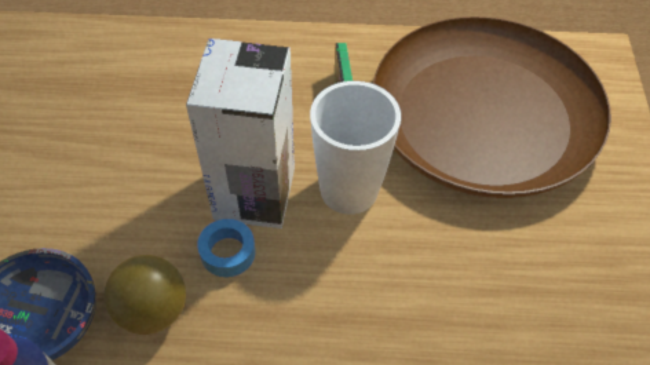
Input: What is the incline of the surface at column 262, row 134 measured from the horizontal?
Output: 90°
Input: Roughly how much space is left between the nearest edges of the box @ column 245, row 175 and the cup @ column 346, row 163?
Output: 0.02 metres
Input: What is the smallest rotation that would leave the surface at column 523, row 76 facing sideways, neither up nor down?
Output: 89°
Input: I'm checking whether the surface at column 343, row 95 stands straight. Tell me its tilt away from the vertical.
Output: 3°
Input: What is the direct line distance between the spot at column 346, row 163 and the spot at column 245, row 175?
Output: 0.09 metres
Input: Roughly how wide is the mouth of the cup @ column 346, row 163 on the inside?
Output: 0.07 metres
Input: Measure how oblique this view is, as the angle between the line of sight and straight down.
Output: 36°
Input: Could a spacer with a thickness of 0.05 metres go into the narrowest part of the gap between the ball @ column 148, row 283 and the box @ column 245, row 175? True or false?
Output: true
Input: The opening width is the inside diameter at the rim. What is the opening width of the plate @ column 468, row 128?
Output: 0.24 metres
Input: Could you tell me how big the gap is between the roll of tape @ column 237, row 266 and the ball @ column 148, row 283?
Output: 0.03 metres
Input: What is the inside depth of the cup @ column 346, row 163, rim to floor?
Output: 0.11 metres
